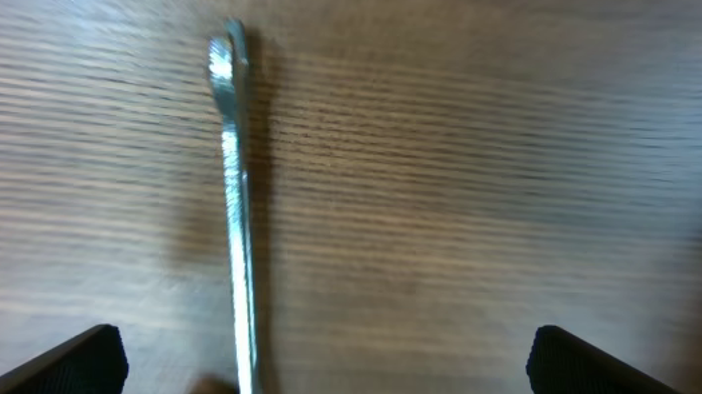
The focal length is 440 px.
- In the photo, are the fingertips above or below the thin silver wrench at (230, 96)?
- below
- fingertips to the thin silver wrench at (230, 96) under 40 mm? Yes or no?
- no
